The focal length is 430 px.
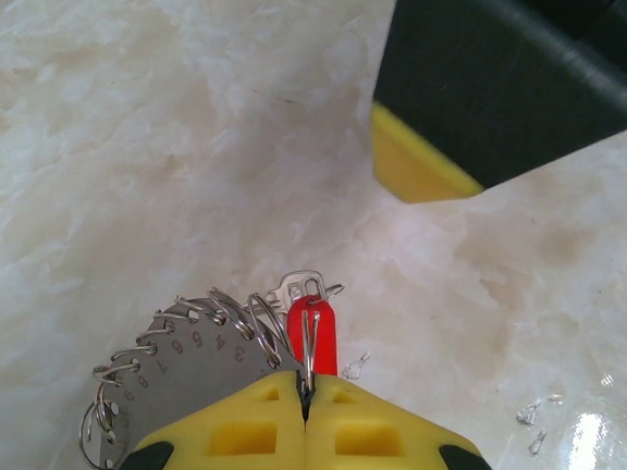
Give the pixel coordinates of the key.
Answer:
(316, 326)

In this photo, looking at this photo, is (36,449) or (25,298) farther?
(25,298)

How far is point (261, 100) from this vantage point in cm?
26.7

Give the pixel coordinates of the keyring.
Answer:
[196, 365]

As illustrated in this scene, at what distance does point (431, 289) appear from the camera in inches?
7.97

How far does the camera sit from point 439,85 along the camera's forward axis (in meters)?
0.099

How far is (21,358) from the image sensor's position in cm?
19.5

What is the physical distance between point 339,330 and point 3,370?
15.7cm

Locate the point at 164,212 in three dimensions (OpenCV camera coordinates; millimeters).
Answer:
(-81, -12, 231)

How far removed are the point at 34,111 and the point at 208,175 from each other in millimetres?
135

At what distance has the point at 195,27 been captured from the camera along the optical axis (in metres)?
0.306

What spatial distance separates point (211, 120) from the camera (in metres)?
0.261

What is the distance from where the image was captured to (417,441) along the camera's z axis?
6.5cm

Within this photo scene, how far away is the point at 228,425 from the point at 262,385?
1.3 cm

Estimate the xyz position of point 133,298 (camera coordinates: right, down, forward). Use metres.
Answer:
(-0.089, 0.031, 0.207)

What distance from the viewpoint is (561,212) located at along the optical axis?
0.219 m

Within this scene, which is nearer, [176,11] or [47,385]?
[47,385]

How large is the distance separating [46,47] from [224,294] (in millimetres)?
244

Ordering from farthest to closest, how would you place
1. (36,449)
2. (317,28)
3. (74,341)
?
(317,28) > (74,341) > (36,449)
